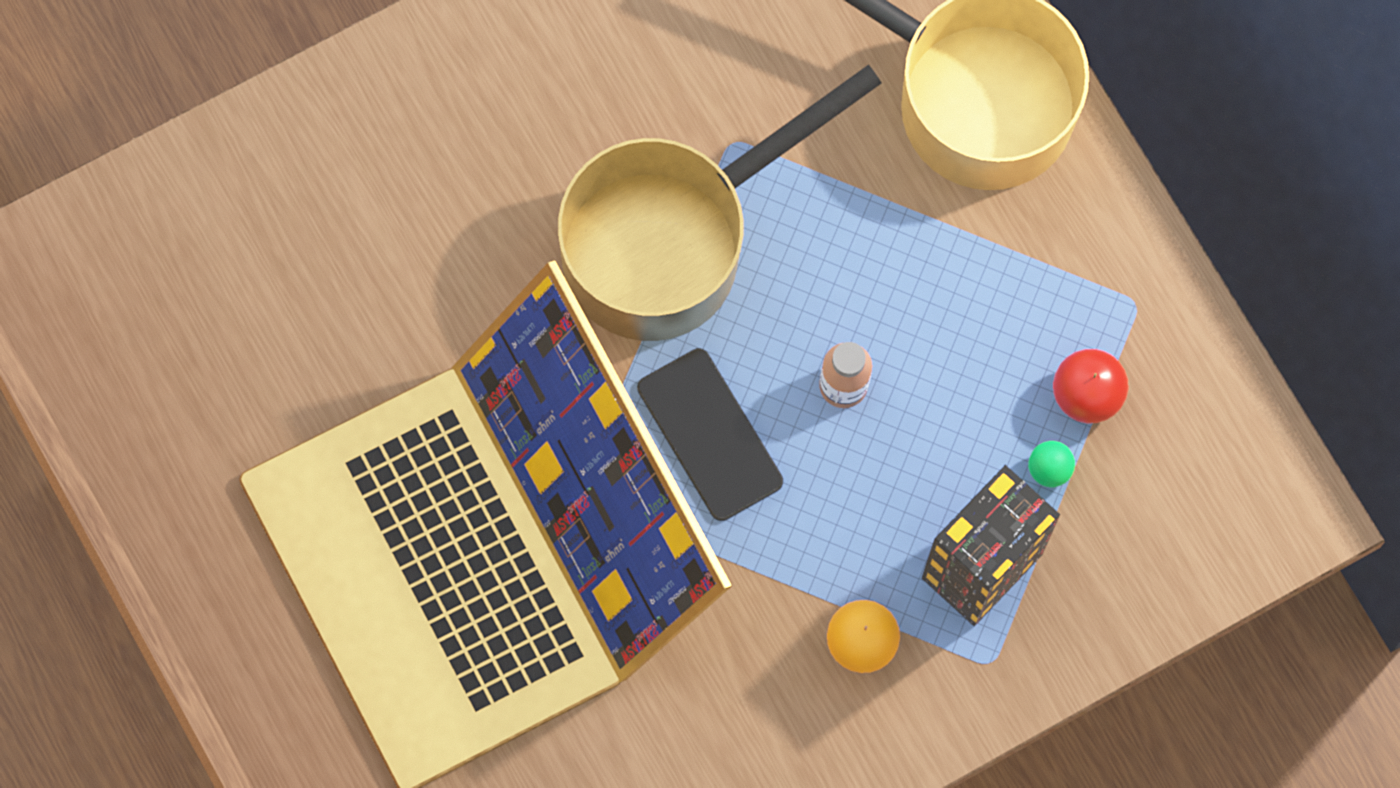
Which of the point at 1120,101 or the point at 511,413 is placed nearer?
the point at 511,413

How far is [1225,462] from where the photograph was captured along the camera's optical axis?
3981 mm

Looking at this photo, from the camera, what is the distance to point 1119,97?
15.698ft

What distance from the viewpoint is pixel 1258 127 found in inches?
172.15

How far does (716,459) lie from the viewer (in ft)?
13.00

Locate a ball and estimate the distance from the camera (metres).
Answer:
(1051, 464), 3.933 metres

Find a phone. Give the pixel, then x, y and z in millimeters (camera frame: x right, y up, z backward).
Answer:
[710,434], at (10, -37, -3968)

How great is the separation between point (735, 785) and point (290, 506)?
48.2 cm

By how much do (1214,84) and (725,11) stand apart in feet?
2.03

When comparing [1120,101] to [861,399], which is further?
[1120,101]

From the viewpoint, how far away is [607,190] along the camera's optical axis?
403.2cm

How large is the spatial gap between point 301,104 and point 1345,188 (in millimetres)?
1025

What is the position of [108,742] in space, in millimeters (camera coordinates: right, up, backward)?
(-666, -393, -4836)

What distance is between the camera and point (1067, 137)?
13.130ft

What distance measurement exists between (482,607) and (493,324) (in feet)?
0.85

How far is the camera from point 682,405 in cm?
397.5

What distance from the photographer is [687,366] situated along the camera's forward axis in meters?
3.98

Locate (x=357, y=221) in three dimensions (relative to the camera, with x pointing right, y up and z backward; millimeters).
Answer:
(-321, 162, -4024)
